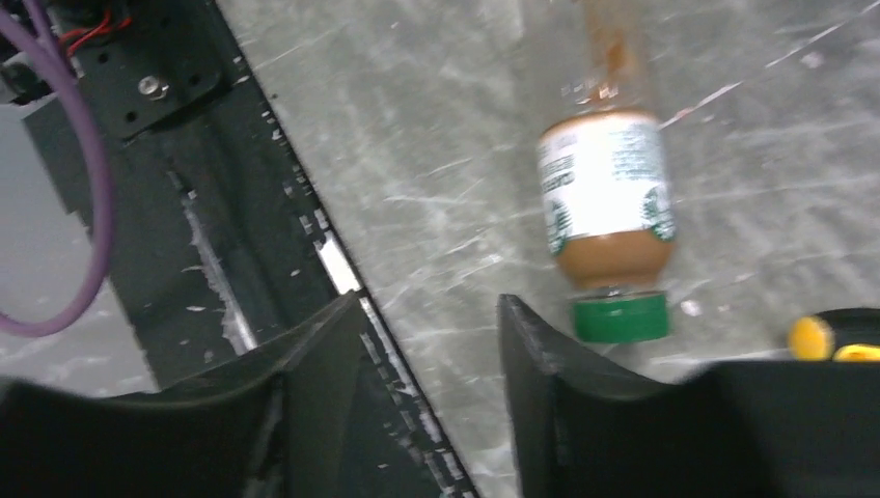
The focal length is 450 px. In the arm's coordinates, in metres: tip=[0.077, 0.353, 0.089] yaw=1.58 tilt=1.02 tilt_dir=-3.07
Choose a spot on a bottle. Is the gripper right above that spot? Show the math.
Bottle: at (600, 147)
Spot straight below the gripper: (455, 306)
Offset right in the picture ≈ 0.065 m
Offset up in the picture ≈ 0.064 m
Picture right, in the arm's axes = (cos(yaw), sin(yaw)) = (cos(1.58), sin(1.58)) = (-0.009, 1.000)
Picture up, in the arm's axes = (-sin(yaw), cos(yaw)) = (-1.000, -0.009)
Move = offset right × picture right + offset up × picture up = 0.065 × (-0.009, 1.000) + 0.064 × (-1.000, -0.009) = (-0.065, 0.064) m
New position = tip + move = (0.077, 0.353) + (-0.065, 0.064) = (0.012, 0.417) m
Length of the move = √((-0.065)² + 0.064²) = 0.091 m
Lined up (within 0.02 m)? 0.091 ≥ 0.02, so no
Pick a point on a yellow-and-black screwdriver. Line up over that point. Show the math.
Yellow-and-black screwdriver: at (835, 334)
Spot straight below the gripper: (455, 306)
Offset right in the picture ≈ 0.162 m
Offset up in the picture ≈ -0.012 m
Picture right, in the arm's axes = (cos(yaw), sin(yaw)) = (cos(1.58), sin(1.58)) = (-0.009, 1.000)
Picture up, in the arm's axes = (-sin(yaw), cos(yaw)) = (-1.000, -0.009)
Move = offset right × picture right + offset up × picture up = 0.162 × (-0.009, 1.000) + (-0.012) × (-1.000, -0.009) = (0.011, 0.162) m
New position = tip + move = (0.077, 0.353) + (0.011, 0.162) = (0.088, 0.515) m
Length of the move = √(0.011² + 0.162²) = 0.162 m
Lined up already (within 0.02 m)? 0.162 ≥ 0.02, so no
